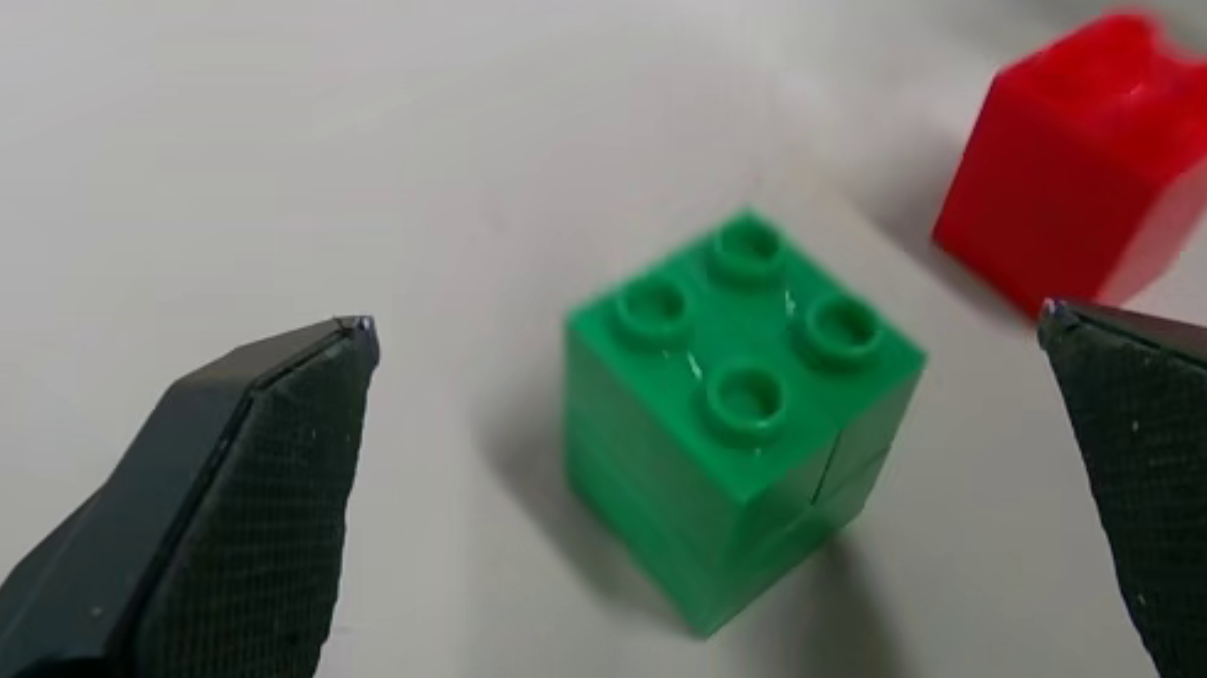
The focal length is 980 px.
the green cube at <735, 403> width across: 4.3 centimeters
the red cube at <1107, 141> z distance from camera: 14.2 centimeters
